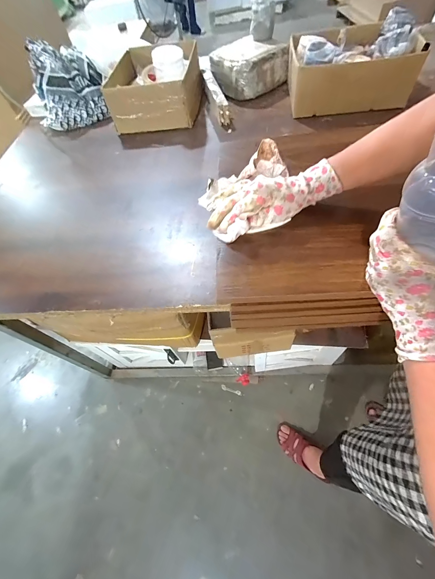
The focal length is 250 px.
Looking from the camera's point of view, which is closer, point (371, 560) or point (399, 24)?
point (399, 24)

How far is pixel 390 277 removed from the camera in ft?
0.868

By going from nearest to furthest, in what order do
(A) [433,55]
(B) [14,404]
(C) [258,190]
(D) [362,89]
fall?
(C) [258,190]
(D) [362,89]
(A) [433,55]
(B) [14,404]

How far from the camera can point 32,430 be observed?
115.2cm

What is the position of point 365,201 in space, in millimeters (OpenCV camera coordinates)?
(225, -134, 385)

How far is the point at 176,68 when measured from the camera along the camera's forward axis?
667 millimetres

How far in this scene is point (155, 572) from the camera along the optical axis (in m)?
0.851

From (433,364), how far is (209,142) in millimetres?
717

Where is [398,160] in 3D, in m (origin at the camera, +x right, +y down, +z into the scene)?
(0.222, -0.158, 0.312)

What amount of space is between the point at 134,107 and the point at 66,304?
1.952ft

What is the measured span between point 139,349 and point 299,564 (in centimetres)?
93.1

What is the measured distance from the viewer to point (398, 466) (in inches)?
16.50

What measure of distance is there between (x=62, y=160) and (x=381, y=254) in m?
0.885

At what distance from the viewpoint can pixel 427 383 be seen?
0.252 m

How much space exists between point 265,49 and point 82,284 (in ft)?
2.904

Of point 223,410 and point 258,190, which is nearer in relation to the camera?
point 258,190

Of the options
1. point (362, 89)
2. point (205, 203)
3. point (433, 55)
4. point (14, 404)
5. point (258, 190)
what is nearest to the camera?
point (258, 190)

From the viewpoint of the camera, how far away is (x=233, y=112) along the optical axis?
0.802 m

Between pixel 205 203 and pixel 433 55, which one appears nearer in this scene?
pixel 205 203

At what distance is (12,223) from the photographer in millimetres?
656

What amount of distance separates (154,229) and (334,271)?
0.405 meters

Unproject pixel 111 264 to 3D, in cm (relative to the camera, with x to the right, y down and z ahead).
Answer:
(-22.4, -5.3, 53.9)

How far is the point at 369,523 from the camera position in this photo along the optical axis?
0.892 metres
